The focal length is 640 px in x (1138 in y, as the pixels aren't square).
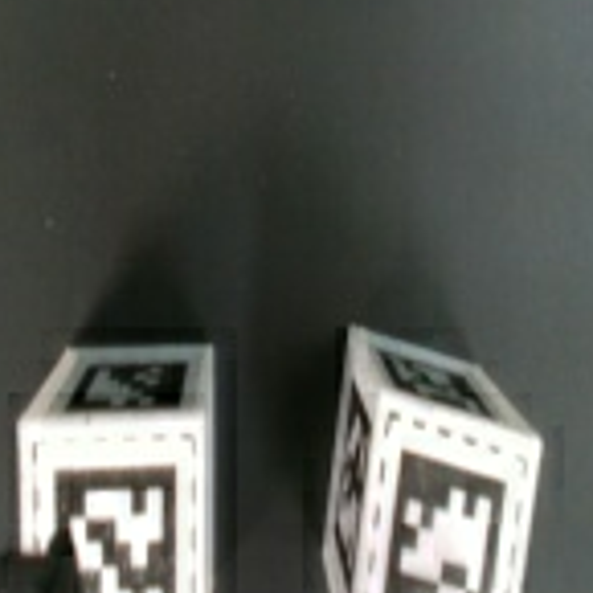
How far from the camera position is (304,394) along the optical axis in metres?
0.14

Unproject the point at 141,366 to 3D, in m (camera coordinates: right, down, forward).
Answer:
(-0.032, 0.008, 0.132)

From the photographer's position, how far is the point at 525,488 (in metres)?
0.12

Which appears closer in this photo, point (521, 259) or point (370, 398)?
point (370, 398)

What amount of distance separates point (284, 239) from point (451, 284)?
0.125ft

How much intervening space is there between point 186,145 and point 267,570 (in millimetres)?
57

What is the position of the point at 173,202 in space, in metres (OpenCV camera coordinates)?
(-0.026, -0.011, 0.137)

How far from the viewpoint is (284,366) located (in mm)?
143

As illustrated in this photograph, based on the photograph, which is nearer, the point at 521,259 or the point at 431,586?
the point at 431,586

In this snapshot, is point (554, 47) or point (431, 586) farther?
point (554, 47)

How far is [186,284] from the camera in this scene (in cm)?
13.9

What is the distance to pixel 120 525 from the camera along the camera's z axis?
4.41 inches

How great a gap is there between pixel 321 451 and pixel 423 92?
0.05 metres

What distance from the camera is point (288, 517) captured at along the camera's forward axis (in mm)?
147

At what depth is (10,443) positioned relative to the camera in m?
0.14

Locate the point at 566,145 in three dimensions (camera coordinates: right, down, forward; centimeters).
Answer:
(6.0, -1.9, 14.3)

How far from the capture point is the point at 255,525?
5.75 inches

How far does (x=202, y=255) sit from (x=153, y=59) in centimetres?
2.5

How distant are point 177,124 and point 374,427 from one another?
0.06 meters

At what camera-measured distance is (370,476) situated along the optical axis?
0.12 meters
